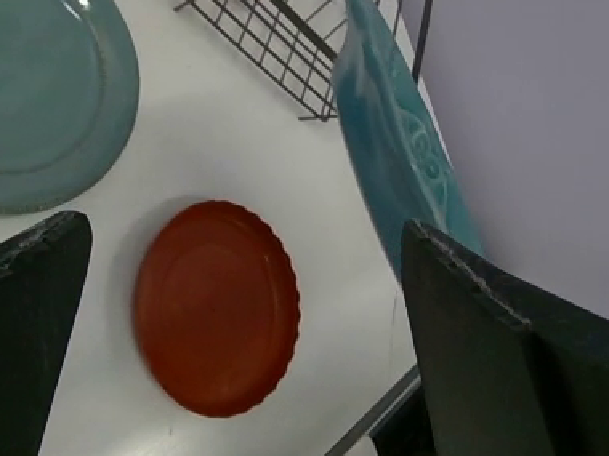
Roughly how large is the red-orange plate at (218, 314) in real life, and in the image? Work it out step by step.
True span ≈ 17.3 cm
Edge pixels: (216, 202), (216, 416)
Span in pixels = 416 - 202 = 214 px
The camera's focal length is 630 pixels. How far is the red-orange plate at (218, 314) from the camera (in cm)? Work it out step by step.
Distance from the camera = focal length * true span / span in pixels = 630 * 17.3 / 214 = 50.9 cm
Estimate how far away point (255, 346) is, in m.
0.545
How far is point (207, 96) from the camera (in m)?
0.576
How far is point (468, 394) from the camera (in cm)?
9.7
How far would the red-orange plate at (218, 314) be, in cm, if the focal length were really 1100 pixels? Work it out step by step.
Distance from the camera = focal length * true span / span in pixels = 1100 * 17.3 / 214 = 88.9 cm
